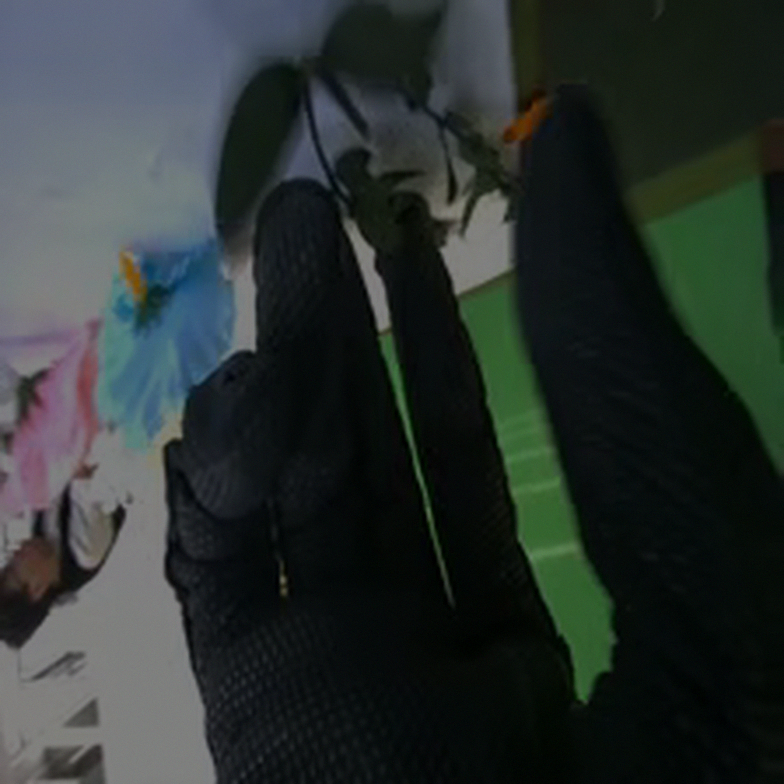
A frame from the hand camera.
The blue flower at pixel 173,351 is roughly 4 cm across.
